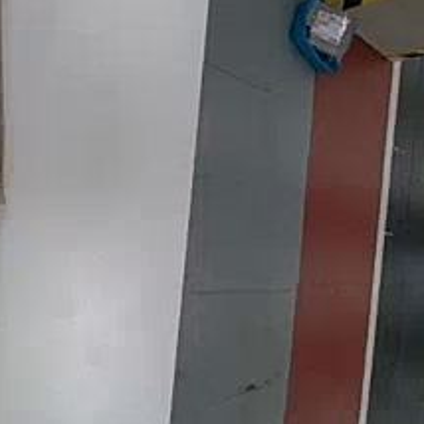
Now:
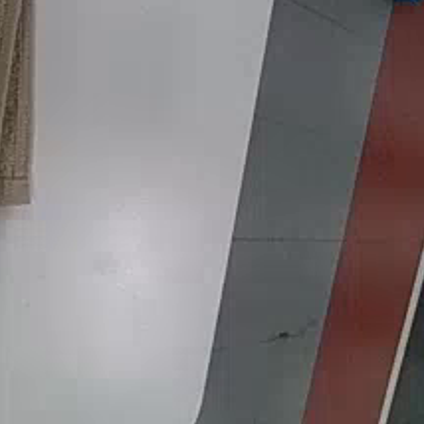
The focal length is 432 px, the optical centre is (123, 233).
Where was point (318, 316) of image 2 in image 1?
[282, 364]
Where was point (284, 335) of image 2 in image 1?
[251, 388]
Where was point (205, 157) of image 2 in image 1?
[152, 211]
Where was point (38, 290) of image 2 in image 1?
[4, 340]
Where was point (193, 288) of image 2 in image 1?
[151, 332]
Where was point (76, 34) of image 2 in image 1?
[32, 109]
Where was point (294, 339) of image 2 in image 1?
[263, 391]
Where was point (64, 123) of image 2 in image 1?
[24, 185]
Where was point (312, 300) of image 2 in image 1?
[275, 349]
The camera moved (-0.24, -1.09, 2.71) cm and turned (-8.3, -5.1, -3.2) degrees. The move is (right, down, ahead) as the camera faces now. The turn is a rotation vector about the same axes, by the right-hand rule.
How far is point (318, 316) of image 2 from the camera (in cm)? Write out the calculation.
Same point in image 1: (282, 364)
Lens distortion: small
With the camera's turn undone = (282, 364) rotated by (8.3, 5.1, 3.2) degrees = (315, 311)
Shift in y = 311 - 316 = -5 px, too small to triangulate
Depth ≈ 192.8 cm
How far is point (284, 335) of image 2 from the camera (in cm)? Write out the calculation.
Same point in image 1: (251, 388)
Lens distortion: small
With the camera's turn undone = (251, 388) rotated by (8.3, 5.1, 3.2) degrees = (281, 332)
Shift in x = 281 - 284 = -3 px, too small to triangulate
Depth ≈ 181.6 cm
